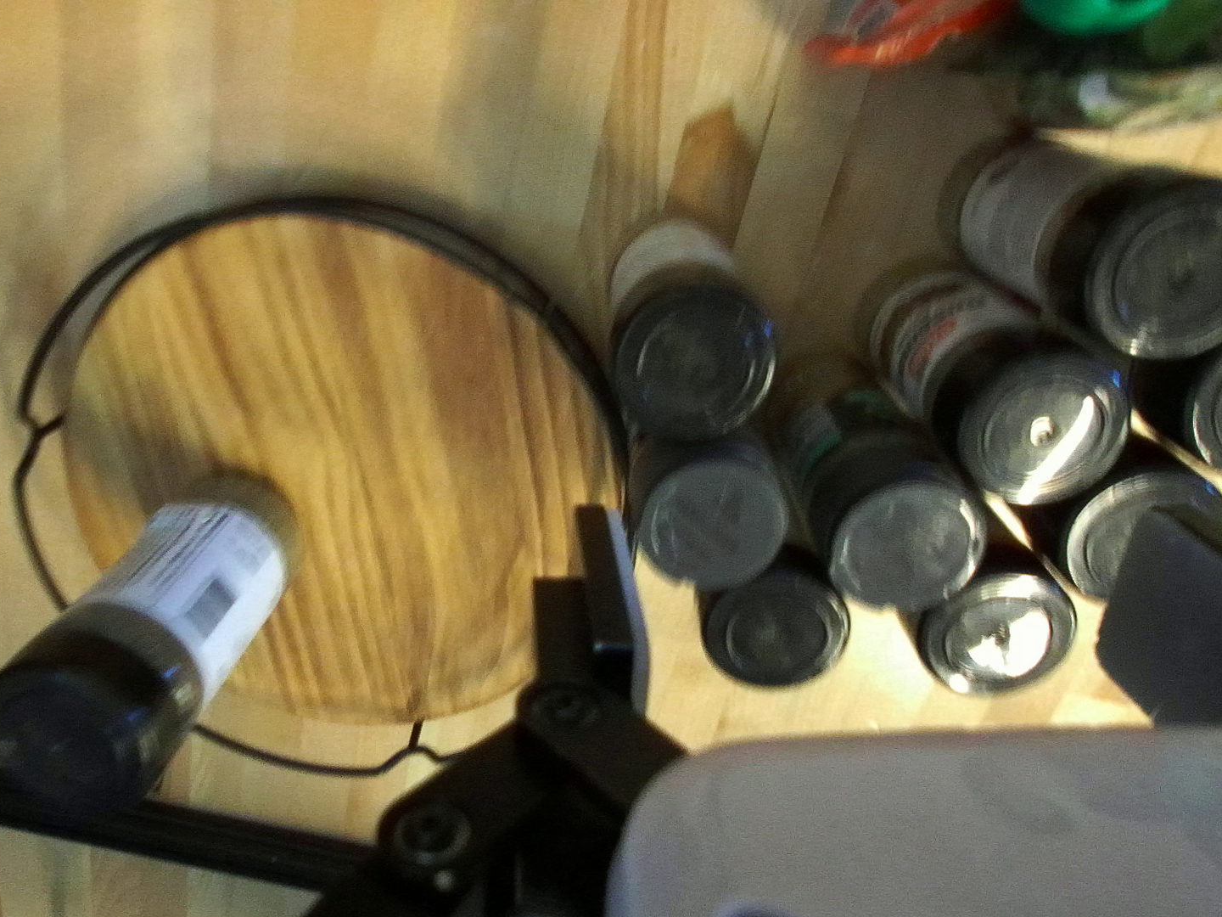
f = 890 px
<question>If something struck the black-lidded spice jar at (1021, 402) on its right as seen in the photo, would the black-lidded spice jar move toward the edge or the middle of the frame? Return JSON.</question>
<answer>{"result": "the middle"}</answer>
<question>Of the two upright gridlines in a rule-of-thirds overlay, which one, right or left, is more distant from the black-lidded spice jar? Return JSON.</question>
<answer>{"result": "left"}</answer>
